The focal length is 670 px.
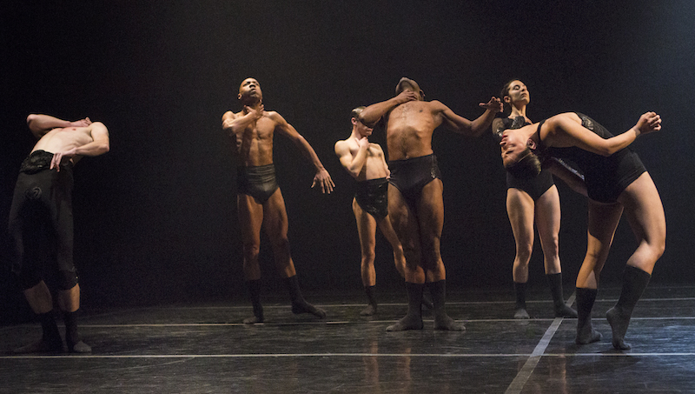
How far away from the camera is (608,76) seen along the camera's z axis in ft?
22.1

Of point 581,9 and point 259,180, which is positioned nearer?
point 259,180

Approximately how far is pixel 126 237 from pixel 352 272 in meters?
2.61

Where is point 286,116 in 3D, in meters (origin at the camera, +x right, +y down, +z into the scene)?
(-0.68, -0.90, 7.48)

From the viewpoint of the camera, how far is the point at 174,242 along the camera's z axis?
7.77 m

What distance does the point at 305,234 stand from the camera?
7539 mm

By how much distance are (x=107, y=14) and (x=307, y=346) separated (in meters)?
5.07

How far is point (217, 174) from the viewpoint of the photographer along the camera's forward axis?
7.68 meters

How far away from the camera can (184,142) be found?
7.65 m

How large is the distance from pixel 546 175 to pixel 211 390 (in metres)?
2.78

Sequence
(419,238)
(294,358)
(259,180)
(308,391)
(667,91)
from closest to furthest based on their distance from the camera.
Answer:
(308,391) < (294,358) < (419,238) < (259,180) < (667,91)

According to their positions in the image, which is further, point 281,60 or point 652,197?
point 281,60

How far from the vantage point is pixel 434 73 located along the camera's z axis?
7109 millimetres

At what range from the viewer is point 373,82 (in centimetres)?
723

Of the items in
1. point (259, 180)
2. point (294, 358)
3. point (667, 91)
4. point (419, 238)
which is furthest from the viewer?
point (667, 91)

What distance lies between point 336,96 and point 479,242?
220 cm

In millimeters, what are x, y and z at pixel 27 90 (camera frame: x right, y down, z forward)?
(-3203, -1069, 6727)

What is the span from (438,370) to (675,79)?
4945mm

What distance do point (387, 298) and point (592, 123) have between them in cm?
346

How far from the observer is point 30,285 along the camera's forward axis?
13.6 feet

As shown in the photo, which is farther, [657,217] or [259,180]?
[259,180]

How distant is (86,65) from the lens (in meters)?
7.30

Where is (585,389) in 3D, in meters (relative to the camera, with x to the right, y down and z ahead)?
(0.87, 0.70, 2.47)
